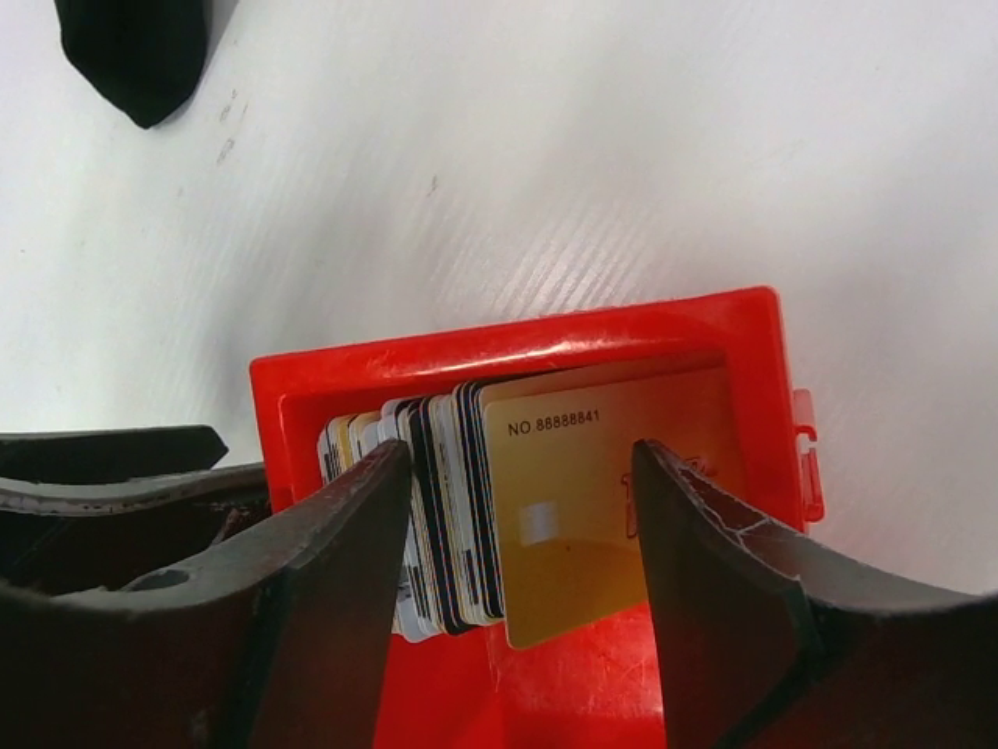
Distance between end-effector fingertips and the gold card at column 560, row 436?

12mm.

